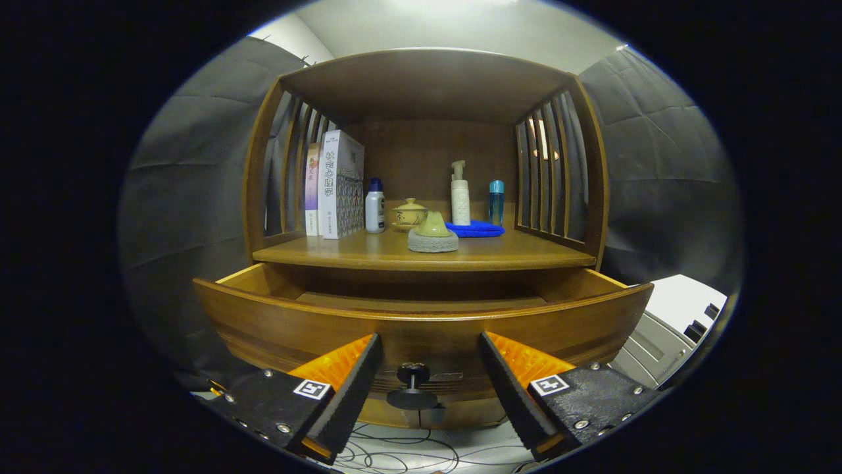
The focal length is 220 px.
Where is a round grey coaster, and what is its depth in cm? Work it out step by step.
Location: (432, 244)
Opposite edges: (408, 239), (457, 243)
Size in pixels = √((457 - 408)² + (243 - 239)²) = 49 px
Actual size ≈ 7.3 cm
Depth = focal length × actual size / size in pixels = 220 × 7.3 / 49 = 32.8 cm
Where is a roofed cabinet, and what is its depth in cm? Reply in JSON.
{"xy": [428, 85], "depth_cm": 32.5}
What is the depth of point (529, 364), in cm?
9.0
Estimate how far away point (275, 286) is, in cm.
29.9
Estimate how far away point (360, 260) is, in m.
0.270
